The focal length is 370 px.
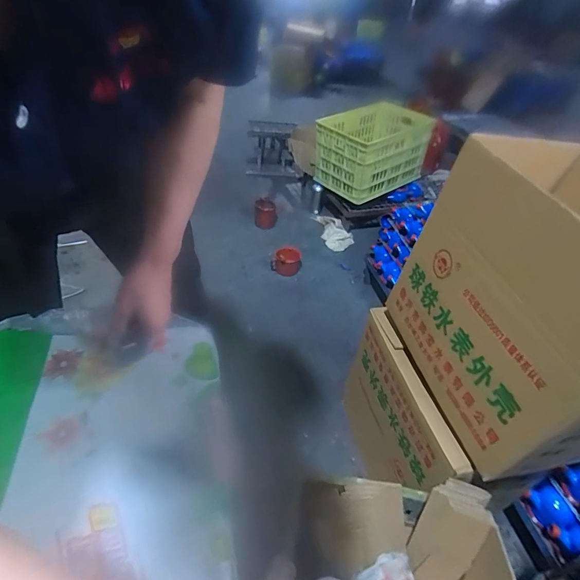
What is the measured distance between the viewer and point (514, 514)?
91.2 centimetres

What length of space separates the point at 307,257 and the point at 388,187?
510mm

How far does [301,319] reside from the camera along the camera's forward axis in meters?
1.44

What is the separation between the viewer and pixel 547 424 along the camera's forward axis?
1.600 feet

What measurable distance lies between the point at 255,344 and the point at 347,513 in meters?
0.75

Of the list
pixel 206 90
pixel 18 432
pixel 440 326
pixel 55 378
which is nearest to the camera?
pixel 206 90

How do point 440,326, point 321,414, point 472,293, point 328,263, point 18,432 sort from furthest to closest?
1. point 328,263
2. point 321,414
3. point 440,326
4. point 472,293
5. point 18,432

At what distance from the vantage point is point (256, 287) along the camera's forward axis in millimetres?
1546

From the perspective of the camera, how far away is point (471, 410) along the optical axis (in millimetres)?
615

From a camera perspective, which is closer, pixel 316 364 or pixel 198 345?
pixel 198 345

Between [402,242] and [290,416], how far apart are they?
0.71 meters

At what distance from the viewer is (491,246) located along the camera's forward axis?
1.760 feet

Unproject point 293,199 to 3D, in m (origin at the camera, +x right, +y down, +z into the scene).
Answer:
(0.019, -0.504, 2.077)

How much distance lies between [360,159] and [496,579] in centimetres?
143.3

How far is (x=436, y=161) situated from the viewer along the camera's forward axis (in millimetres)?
2537

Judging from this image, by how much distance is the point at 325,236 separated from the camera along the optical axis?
72.12 inches

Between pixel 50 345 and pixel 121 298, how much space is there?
0.20 meters

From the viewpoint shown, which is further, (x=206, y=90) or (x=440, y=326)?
(x=440, y=326)

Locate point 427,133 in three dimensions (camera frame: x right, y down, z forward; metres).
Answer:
(0.615, -0.698, 1.674)

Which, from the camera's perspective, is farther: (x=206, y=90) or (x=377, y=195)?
(x=377, y=195)

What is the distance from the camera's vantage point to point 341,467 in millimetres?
1004

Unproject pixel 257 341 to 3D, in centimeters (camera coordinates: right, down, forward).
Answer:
(-11.9, 18.7, 136.8)

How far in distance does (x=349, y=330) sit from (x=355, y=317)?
2.57 inches
